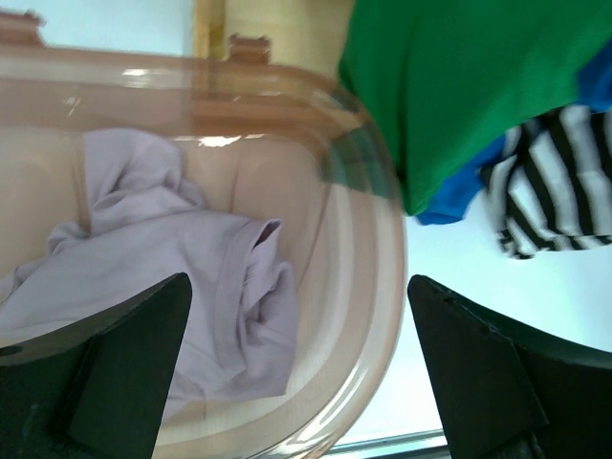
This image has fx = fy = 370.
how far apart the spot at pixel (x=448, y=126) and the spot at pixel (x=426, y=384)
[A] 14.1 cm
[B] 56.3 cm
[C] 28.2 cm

[C]

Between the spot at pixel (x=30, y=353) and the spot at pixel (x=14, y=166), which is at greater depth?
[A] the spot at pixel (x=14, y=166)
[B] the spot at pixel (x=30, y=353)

[A]

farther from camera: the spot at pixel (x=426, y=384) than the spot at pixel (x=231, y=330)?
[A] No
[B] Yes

[B]

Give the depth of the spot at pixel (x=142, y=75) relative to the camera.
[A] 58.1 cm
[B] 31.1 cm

[B]

